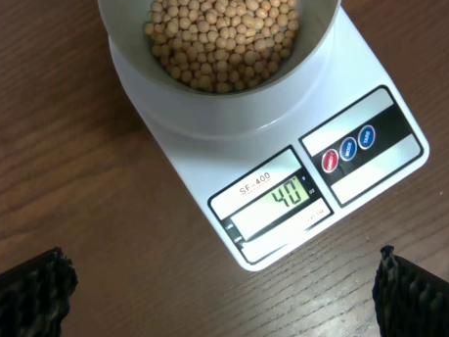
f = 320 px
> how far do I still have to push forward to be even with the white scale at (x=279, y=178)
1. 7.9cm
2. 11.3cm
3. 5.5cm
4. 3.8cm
2
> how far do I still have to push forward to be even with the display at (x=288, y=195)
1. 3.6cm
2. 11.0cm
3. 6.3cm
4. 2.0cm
2
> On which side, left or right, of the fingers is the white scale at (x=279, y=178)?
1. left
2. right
2
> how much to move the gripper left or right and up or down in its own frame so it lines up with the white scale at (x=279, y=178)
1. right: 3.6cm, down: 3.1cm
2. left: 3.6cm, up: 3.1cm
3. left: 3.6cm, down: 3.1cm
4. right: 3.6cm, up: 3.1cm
1
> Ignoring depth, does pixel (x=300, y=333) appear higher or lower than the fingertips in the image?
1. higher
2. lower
2
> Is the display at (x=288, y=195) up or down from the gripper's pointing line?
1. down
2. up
1
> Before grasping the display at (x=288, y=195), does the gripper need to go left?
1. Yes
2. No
2
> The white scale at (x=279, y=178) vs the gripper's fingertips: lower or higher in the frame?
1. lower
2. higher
2
